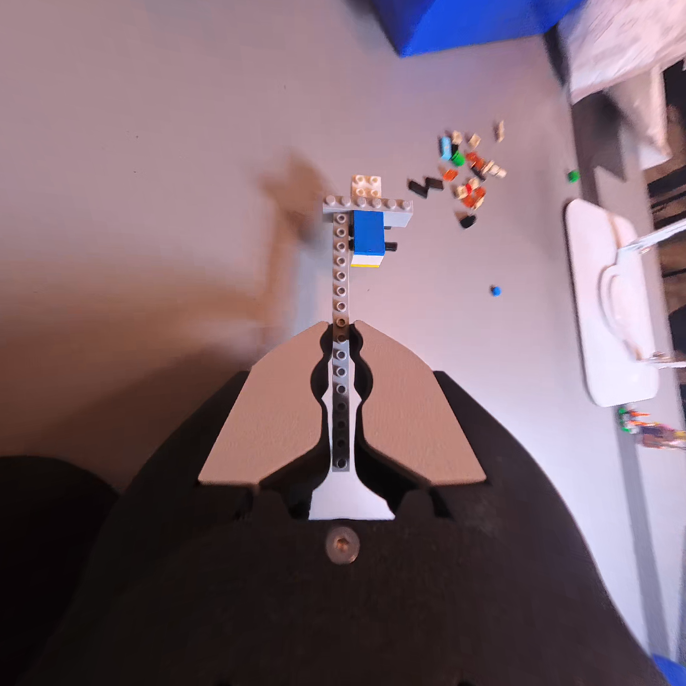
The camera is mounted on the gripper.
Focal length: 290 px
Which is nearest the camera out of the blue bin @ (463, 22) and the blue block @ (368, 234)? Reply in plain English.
Of the blue bin @ (463, 22) and the blue block @ (368, 234), the one in front from the camera's view is the blue block.
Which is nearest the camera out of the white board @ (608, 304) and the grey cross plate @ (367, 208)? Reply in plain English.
Of the white board @ (608, 304) and the grey cross plate @ (367, 208), the one in front from the camera's view is the grey cross plate.
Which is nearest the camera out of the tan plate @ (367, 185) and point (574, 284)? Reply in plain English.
Of the tan plate @ (367, 185) and point (574, 284), the one in front from the camera's view is the tan plate @ (367, 185).
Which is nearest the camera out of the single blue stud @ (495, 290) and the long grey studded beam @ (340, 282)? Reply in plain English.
Of the single blue stud @ (495, 290) and the long grey studded beam @ (340, 282), the one in front from the camera's view is the long grey studded beam.
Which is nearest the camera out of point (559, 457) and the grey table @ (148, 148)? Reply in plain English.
Of point (559, 457) and the grey table @ (148, 148), the one in front from the camera's view is the grey table @ (148, 148).
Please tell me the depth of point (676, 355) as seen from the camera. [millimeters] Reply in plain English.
Point (676, 355) lies at roughly 1565 mm from the camera.
